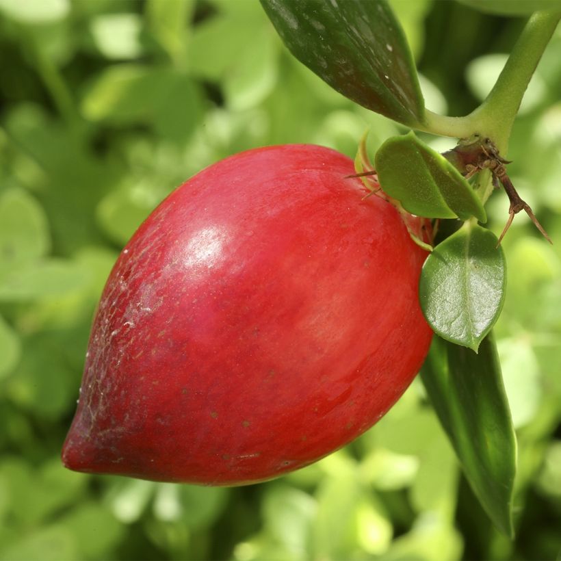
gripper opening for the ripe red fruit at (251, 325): 32 millimetres.
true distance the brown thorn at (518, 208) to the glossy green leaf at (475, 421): 28 millimetres.
